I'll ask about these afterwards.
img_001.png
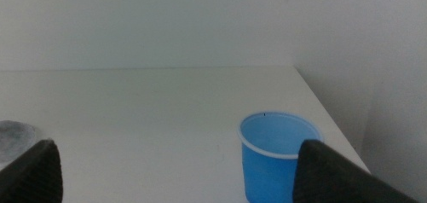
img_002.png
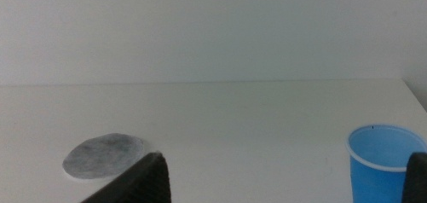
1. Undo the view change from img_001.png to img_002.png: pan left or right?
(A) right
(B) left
(A)
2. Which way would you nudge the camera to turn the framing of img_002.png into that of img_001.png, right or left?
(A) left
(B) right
(B)
